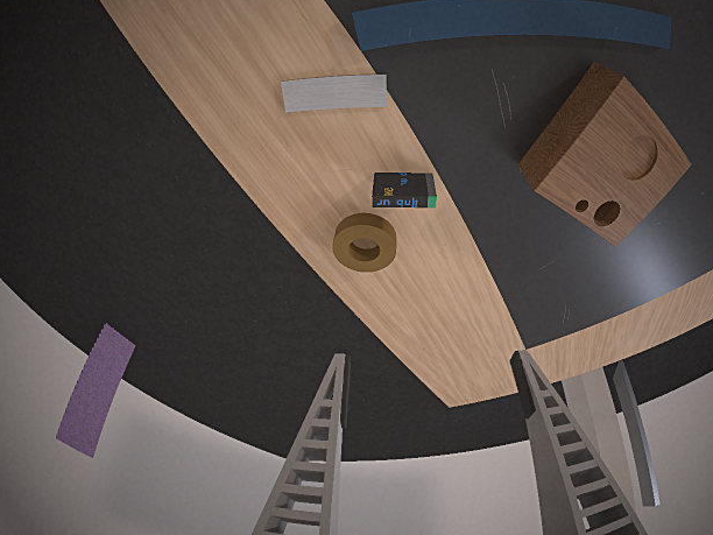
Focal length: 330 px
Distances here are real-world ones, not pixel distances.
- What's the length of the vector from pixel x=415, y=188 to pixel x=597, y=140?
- Roughly 15.4 cm
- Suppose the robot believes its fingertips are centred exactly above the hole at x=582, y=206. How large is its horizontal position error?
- Roughly 15.2 cm
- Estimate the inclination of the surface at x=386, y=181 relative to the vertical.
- Roughly 0 deg
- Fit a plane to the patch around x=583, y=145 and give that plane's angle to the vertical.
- Roughly 90 deg
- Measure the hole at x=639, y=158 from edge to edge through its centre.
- Roughly 4.3 cm
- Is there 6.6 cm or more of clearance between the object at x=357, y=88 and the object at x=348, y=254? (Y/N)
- Y
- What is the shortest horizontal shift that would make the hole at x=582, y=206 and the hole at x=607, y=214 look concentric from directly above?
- Roughly 3.3 cm
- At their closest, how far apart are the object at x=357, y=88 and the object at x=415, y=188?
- Roughly 6.2 cm
